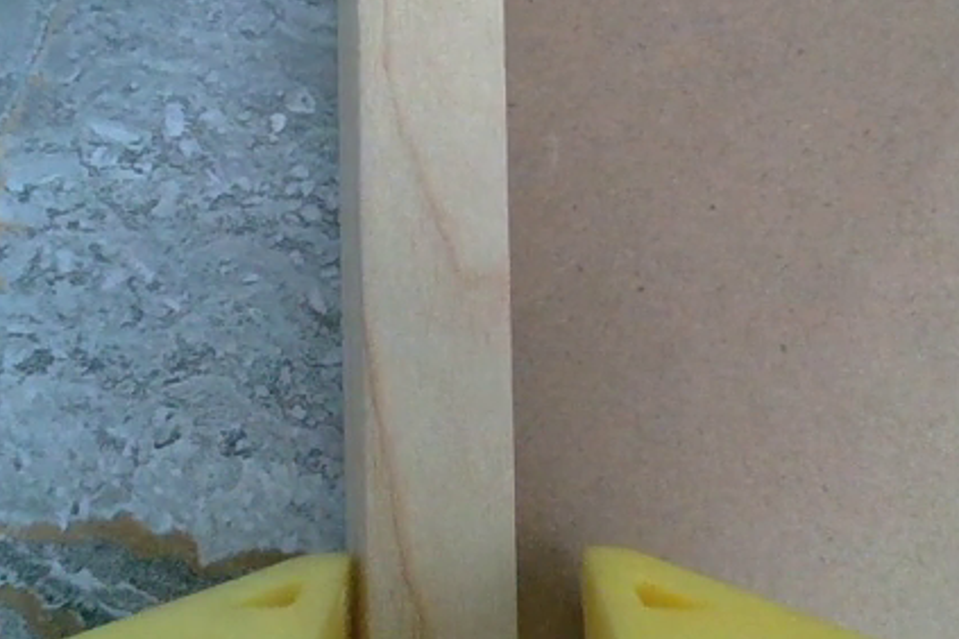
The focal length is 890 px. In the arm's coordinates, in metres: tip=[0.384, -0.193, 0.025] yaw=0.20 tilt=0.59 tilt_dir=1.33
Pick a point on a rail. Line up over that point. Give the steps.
Rail: pixel (425, 177)
Going straight down, the gripper lands at: (465, 603)
Error right in the image ≈ -0.007 m
Error up in the image ≈ 0.042 m
Image right, in the arm's axes = (cos(yaw), sin(yaw)) = (cos(0.20), sin(0.20)) = (0.980, 0.199)
Image up, in the arm's axes = (-sin(yaw), cos(yaw)) = (-0.199, 0.980)
Move = error right × image right + error up × image up = -0.007 × (0.980, 0.199) + 0.042 × (-0.199, 0.980) = (-0.015, 0.040) m
Goal = tip + move = (0.384, -0.193) + (-0.015, 0.040) = (0.369, -0.153) m
Length of the move = √((-0.015)² + 0.040²) = 0.043 m
Lined up before moving (within 0.02 m)? 0.043 ≥ 0.02, so no
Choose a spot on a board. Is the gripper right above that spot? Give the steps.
Board: pixel (828, 177)
Going straight down, the gripper lands at: (465, 603)
Error right in the image ≈ 0.047 m
Error up in the image ≈ 0.048 m
Image right, in the arm's axes = (cos(yaw), sin(yaw)) = (cos(0.20), sin(0.20)) = (0.980, 0.199)
Image up, in the arm's axes = (-sin(yaw), cos(yaw)) = (-0.199, 0.980)
Move = error right × image right + error up × image up = 0.047 × (0.980, 0.199) + 0.048 × (-0.199, 0.980) = (0.037, 0.056) m
Goal = tip + move = (0.384, -0.193) + (0.037, 0.056) = (0.421, -0.137) m
Length of the move = √(0.037² + 0.056²) = 0.067 m
Lined up (within 0.02 m)? 0.067 ≥ 0.02, so no
